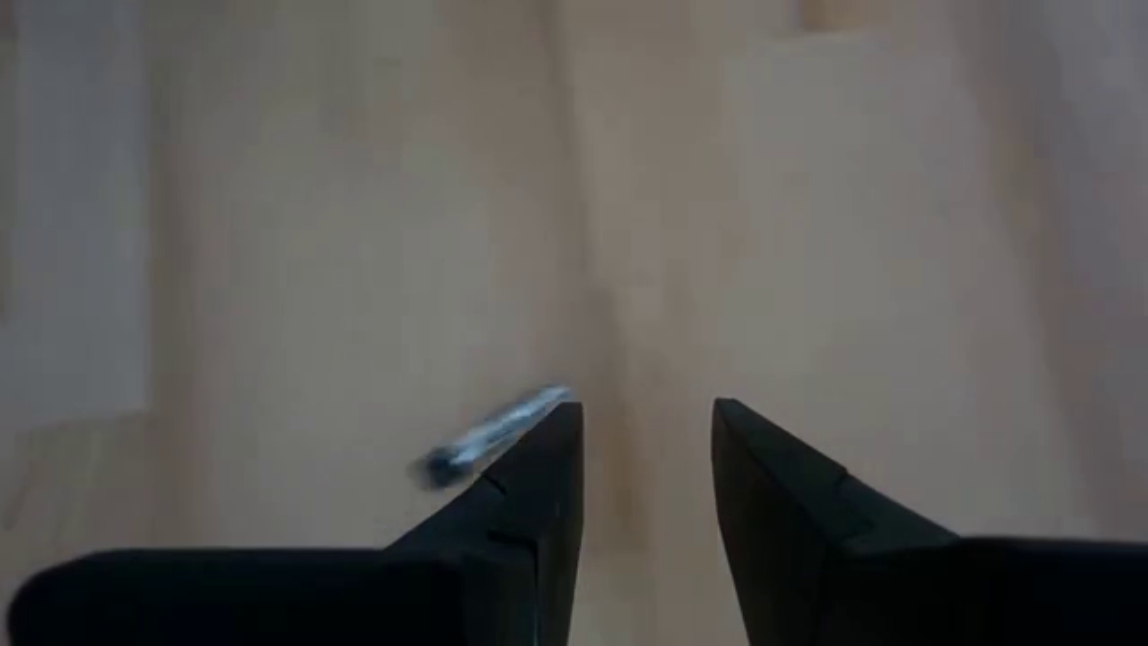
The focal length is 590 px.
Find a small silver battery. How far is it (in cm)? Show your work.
Position in the image: (492, 433)
Edge pixels: (423, 479), (570, 389)
Size in pixels = √((570 − 423)² + (479 − 389)²) = 172 px
Physical size ≈ 4.7 cm
Distance from the camera = focal length × physical size ÷ size in pixels = 590 × 4.7 ÷ 172 = 16.1 cm
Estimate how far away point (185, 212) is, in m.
0.181
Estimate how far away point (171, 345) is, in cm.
17.4
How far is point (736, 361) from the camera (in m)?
0.157
